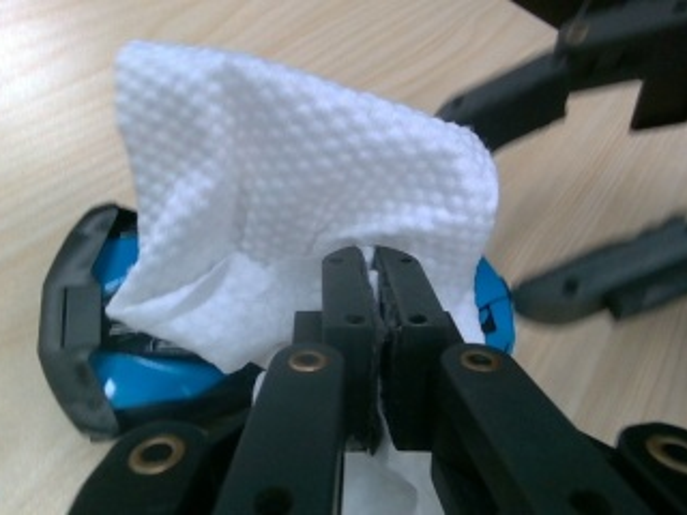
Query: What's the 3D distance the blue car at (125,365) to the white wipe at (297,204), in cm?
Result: Just about 6.7 cm.
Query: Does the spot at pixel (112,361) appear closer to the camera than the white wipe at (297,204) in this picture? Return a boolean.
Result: False
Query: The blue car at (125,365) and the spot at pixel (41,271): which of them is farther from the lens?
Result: That would be the spot at pixel (41,271).
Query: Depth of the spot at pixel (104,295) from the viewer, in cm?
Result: Close to 12.4 cm.
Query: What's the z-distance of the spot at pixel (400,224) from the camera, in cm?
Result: 9.2 cm or so.
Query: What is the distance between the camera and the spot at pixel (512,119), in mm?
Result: It's roughly 133 mm from the lens.
